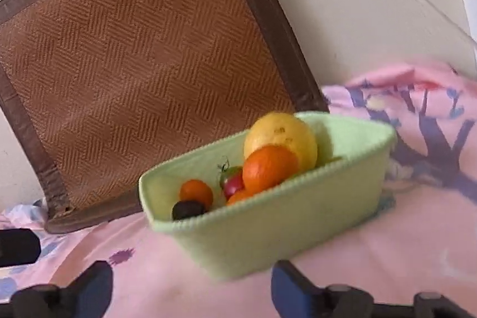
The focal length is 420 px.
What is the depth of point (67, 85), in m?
0.52
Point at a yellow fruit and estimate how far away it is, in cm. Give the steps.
Position in the image: (278, 128)
Opposite edges: (248, 131), (317, 148)
Apparent span = sqrt((317 - 248)**2 + (148 - 131)**2) = 71 px
Real span ~ 6.1 cm
Distance from the camera = focal length * real span / apparent span = 420 * 6.1 / 71 = 36.1 cm
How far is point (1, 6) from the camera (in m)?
0.50
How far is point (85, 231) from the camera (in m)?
0.46
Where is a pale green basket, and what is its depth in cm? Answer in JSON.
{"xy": [232, 241], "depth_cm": 23.9}
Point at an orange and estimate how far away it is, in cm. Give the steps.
Position in the image: (269, 166)
Opposite edges: (243, 179), (294, 153)
Apparent span = sqrt((294 - 243)**2 + (179 - 153)**2) = 57 px
Real span ~ 4.0 cm
Distance from the camera = focal length * real span / apparent span = 420 * 4.0 / 57 = 29.5 cm
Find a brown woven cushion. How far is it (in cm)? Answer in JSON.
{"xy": [151, 45], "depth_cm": 49.1}
